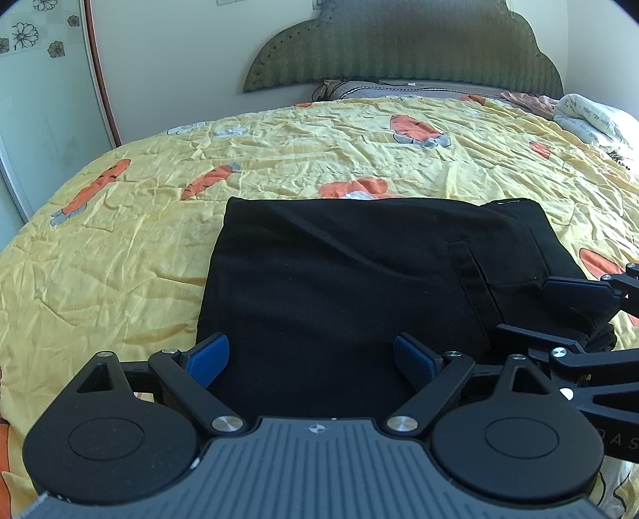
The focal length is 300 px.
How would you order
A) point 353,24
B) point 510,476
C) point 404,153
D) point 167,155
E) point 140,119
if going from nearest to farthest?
point 510,476
point 404,153
point 167,155
point 353,24
point 140,119

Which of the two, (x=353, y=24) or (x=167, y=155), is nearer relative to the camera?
(x=167, y=155)

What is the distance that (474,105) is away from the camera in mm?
682

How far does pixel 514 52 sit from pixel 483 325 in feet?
6.561

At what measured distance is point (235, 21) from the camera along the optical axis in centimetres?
99.5

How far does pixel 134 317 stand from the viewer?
0.195m

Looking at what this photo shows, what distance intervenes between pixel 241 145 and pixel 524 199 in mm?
433

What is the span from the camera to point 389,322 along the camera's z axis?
6.47 inches

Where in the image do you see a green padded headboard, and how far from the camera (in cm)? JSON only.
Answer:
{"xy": [399, 44], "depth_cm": 113.5}

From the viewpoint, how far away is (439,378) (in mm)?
79

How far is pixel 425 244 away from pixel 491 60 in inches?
71.27

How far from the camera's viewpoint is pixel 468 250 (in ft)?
0.613

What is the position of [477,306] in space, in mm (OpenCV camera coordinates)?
(97, 23, 158)

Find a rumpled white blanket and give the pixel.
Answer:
[591,120]

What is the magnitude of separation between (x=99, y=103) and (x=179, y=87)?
0.449 metres

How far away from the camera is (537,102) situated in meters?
0.827

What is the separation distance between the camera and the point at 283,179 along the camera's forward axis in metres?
0.347

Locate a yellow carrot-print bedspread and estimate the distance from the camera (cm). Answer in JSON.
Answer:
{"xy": [300, 152], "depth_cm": 40.6}

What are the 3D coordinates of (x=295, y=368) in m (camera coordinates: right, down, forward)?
(-0.011, 0.054, 0.153)

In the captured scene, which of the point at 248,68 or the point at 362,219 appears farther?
the point at 248,68
